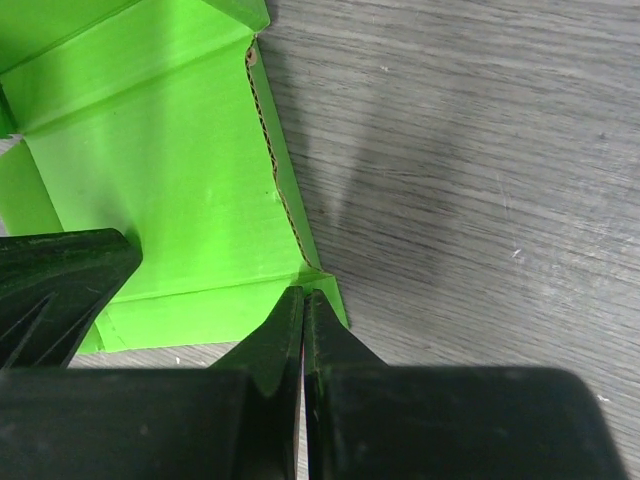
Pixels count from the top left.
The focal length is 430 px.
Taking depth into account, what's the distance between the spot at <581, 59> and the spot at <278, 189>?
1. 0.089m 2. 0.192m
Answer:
1
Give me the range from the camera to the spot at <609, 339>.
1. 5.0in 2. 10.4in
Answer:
1
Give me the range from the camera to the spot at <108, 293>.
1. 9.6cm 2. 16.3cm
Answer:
2
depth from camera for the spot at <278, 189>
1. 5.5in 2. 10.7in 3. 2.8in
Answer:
1
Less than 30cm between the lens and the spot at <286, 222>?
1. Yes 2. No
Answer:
1
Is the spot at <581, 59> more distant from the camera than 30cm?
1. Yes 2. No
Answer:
2
